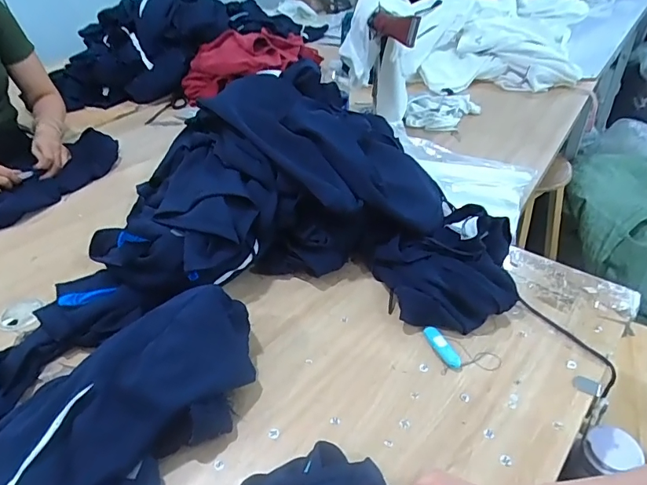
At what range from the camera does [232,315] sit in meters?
0.57

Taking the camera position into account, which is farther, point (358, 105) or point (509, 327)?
point (358, 105)

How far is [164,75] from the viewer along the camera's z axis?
1356 mm

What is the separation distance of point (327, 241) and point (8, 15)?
3.028 ft

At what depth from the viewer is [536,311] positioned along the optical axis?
0.63m

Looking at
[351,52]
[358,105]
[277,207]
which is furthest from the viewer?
[358,105]

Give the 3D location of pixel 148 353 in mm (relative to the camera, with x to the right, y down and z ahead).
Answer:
(-199, 127, 515)

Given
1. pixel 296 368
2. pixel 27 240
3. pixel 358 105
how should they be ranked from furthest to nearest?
pixel 358 105 > pixel 27 240 > pixel 296 368

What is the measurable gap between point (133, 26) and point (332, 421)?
4.476ft

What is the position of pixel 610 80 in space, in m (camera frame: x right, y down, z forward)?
(1.267, -0.716, 1.995)

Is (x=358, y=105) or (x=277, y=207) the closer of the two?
(x=277, y=207)

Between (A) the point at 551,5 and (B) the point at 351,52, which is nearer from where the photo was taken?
(B) the point at 351,52

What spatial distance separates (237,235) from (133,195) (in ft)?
1.26

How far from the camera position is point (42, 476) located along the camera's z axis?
43.7cm

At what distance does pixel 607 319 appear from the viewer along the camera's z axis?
60.9 centimetres

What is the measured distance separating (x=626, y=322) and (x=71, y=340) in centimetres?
74.7

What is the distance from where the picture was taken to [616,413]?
707mm

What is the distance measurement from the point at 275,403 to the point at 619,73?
7.457 ft

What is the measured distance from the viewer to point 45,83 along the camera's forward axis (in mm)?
1110

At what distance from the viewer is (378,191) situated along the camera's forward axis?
67.1 cm

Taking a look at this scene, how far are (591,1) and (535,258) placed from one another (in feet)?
5.56

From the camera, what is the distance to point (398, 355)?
58.8 cm

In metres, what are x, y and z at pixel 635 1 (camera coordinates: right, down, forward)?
(1.387, -1.073, 2.008)
